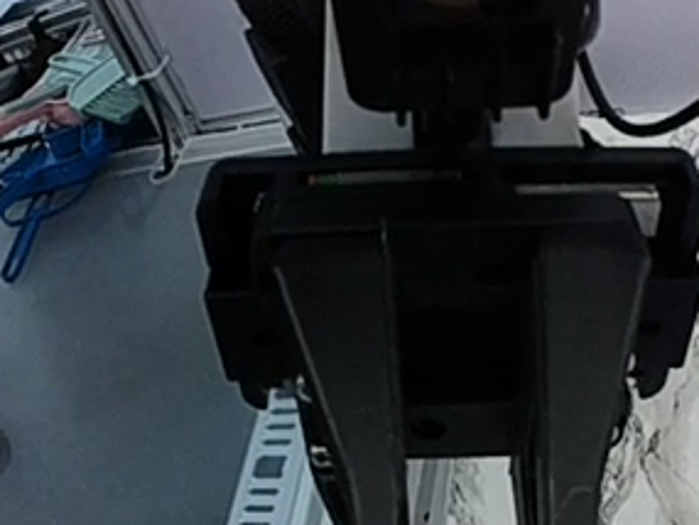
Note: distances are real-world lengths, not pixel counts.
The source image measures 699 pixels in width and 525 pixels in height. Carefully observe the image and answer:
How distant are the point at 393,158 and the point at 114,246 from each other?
1.839 feet

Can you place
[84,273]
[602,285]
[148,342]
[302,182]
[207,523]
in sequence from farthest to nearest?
[84,273] → [148,342] → [207,523] → [302,182] → [602,285]

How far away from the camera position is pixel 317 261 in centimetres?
14.4

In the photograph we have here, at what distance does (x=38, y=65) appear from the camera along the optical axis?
114.2cm

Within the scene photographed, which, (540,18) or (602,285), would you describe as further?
(602,285)

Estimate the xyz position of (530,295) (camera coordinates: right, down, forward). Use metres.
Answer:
(0.031, 0.006, 0.142)

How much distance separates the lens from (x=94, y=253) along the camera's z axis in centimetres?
68.9

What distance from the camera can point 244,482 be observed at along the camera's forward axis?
1.561 feet

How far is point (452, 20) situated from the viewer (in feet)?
0.364

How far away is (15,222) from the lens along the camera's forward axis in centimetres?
75.9

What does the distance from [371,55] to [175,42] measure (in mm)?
629

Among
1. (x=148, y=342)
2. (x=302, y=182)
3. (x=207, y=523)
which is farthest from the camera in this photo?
(x=148, y=342)

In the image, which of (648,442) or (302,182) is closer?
(302,182)

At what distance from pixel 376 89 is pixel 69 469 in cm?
47.3

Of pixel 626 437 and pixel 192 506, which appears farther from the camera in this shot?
pixel 192 506

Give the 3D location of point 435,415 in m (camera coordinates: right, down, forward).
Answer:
(0.018, 0.031, 0.172)

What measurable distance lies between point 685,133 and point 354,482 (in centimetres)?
51.1

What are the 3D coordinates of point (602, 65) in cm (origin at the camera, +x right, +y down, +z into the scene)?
(19.5, -15.6, 62.9)

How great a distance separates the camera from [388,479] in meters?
0.125

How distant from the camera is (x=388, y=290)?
14.0cm

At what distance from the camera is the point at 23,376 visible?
0.611 meters

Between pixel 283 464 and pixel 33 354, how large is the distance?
258 millimetres

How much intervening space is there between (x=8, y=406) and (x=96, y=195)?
9.14 inches
